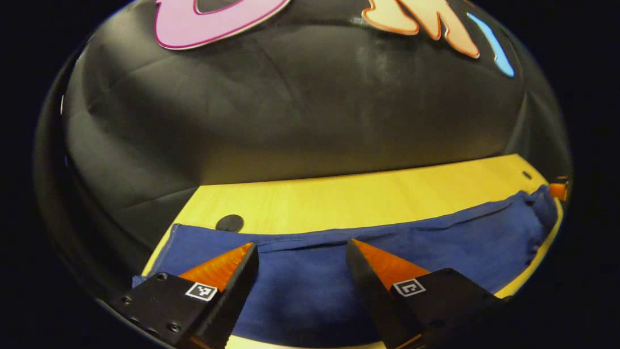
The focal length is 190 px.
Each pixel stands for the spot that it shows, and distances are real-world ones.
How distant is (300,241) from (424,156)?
0.33 meters

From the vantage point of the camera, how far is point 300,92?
10.47 inches

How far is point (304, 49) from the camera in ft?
0.72

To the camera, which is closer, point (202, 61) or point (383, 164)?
point (202, 61)

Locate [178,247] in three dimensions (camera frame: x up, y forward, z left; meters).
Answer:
(-0.141, 0.223, 0.217)

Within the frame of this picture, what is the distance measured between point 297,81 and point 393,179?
0.28m

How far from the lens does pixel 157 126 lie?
0.27 meters

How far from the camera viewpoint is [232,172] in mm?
357

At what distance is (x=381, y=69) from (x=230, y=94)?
0.26m

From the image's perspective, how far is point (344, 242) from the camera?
228mm

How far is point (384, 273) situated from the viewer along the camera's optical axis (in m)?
0.09

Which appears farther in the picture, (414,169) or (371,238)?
(414,169)

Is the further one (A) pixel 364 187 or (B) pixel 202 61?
(A) pixel 364 187

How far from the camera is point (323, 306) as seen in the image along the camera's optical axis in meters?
0.15

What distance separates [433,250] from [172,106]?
0.52 metres

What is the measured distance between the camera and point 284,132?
12.19 inches

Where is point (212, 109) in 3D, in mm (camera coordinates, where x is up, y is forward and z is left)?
(131, 269, 171)

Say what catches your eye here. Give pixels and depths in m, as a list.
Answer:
- table (357, 196): 0.321 m
- jeans (334, 282): 0.181 m
